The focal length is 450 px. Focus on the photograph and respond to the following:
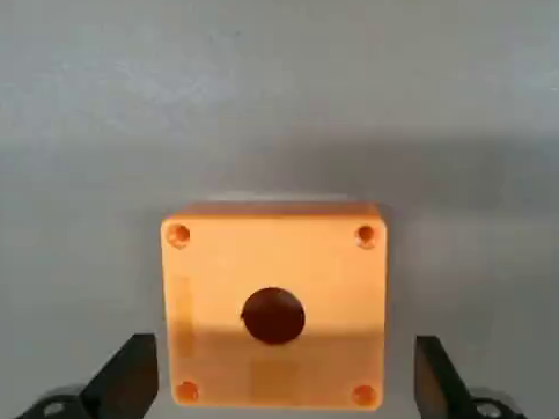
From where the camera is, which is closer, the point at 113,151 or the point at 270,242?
the point at 270,242

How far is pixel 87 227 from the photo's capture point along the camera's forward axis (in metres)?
0.192

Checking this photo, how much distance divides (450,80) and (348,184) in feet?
0.185

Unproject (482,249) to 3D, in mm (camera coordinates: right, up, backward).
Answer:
(83, -16, -178)

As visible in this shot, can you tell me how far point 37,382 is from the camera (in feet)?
0.683

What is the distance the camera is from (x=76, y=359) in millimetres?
204

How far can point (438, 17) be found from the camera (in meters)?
0.164

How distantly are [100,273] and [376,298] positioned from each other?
11.7 centimetres

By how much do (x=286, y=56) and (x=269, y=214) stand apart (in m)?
0.063

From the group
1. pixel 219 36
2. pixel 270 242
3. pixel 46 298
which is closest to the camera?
pixel 270 242

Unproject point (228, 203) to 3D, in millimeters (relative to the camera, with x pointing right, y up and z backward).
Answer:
(-20, 3, -179)

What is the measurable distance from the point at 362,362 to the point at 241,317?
45 mm

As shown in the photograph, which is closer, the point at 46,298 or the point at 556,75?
the point at 556,75

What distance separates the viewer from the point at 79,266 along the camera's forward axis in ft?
0.643

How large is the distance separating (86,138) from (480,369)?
0.191 metres

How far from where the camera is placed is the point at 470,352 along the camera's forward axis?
18.6 centimetres

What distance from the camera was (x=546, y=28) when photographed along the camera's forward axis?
0.528 ft

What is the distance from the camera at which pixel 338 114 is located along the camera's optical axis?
17.4cm

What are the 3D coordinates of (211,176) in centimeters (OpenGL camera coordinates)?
(-2.7, 1.3, -18.4)

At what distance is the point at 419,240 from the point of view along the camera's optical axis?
180mm

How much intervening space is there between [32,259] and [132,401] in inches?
3.96

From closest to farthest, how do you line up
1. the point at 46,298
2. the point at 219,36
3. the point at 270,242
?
the point at 270,242
the point at 219,36
the point at 46,298

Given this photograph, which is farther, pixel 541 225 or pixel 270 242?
pixel 541 225
